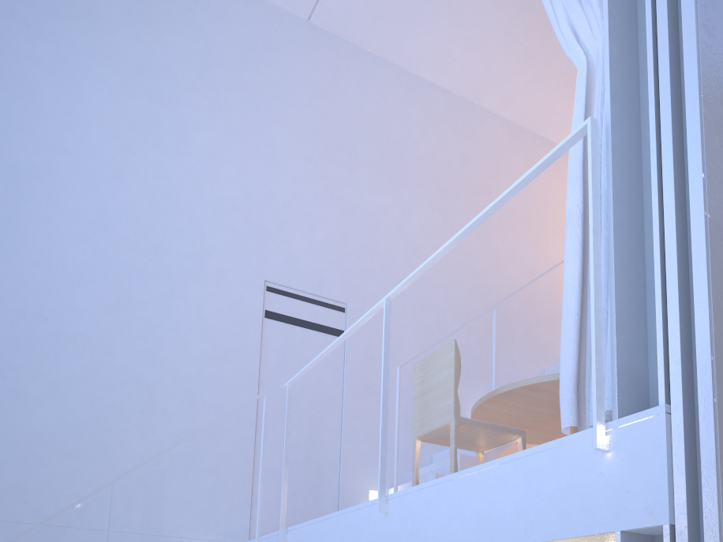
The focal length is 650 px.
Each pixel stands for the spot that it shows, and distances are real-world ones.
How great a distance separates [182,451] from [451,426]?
120cm

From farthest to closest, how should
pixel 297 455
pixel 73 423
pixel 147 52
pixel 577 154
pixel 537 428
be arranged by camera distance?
pixel 147 52 → pixel 297 455 → pixel 73 423 → pixel 537 428 → pixel 577 154

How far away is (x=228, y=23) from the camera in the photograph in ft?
10.8

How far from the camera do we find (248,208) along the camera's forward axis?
2940 mm

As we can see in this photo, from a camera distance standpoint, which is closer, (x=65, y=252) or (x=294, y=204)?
(x=65, y=252)

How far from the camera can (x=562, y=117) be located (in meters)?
3.92

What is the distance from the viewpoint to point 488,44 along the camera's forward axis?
3578 millimetres

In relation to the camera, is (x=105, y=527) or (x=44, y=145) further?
(x=44, y=145)

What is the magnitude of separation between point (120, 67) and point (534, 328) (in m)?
2.11

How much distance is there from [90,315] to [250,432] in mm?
691

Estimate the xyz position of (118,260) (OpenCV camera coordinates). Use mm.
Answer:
(-886, -28, 2575)

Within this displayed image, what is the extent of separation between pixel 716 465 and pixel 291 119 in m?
2.71

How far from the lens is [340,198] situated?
3193 millimetres

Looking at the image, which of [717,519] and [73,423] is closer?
[717,519]

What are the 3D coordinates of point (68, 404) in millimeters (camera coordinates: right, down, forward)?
(-1010, 433, 2243)

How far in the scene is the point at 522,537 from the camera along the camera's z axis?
1016mm

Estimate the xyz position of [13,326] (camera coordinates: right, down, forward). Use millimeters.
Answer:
(-1169, 179, 2290)

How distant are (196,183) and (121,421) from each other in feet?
3.36

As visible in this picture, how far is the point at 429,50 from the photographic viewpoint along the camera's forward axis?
11.9 feet

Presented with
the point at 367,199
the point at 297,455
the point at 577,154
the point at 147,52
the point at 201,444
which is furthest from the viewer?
the point at 367,199

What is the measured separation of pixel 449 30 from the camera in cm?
353

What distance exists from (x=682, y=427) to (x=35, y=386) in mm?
2068

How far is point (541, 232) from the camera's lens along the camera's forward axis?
12.3 feet
